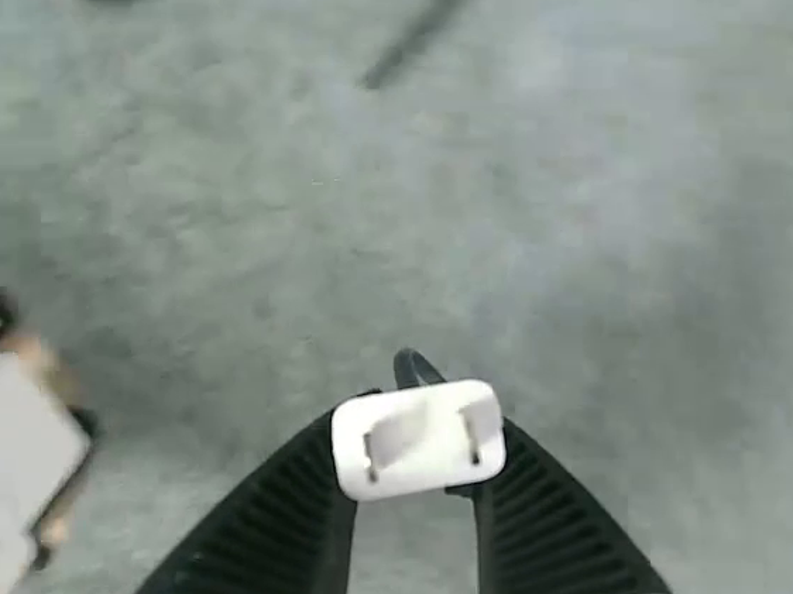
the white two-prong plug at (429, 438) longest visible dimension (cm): 2.8
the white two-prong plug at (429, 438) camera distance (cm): 10.7
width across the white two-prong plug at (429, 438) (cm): 1.7
